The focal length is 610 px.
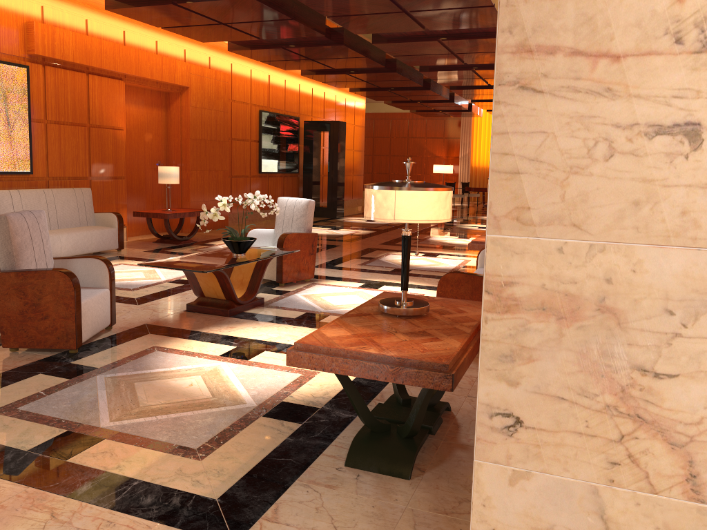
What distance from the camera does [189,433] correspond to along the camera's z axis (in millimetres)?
3084

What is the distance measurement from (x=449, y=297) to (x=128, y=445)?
2.54 metres

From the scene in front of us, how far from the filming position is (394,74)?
12.8 meters

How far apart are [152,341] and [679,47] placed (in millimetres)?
4152

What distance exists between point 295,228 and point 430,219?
14.3ft

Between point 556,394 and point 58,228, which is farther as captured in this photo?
point 58,228

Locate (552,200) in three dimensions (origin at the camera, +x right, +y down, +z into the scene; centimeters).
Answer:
(48, -10, 147)

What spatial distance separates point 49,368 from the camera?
3978 millimetres

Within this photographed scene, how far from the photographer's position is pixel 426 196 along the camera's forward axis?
9.61ft

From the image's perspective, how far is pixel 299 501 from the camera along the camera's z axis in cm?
249

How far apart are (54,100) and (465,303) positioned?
24.8 ft

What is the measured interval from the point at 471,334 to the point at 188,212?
8.00 metres

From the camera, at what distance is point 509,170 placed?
4.93ft

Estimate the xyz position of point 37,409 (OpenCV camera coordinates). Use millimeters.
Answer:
(-1718, 920, 3328)

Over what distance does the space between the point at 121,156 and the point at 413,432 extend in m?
8.60

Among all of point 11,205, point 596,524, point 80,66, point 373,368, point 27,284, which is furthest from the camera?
point 80,66

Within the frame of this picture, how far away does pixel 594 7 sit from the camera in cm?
140

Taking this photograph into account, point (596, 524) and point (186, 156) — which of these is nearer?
point (596, 524)

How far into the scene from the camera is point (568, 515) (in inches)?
60.6

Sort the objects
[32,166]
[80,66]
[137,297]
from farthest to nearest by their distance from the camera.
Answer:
[80,66]
[32,166]
[137,297]

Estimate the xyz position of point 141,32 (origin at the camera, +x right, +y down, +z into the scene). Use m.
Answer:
(-3.57, -3.52, 10.32)

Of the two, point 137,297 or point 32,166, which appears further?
point 32,166

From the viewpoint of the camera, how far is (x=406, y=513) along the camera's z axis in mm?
2425
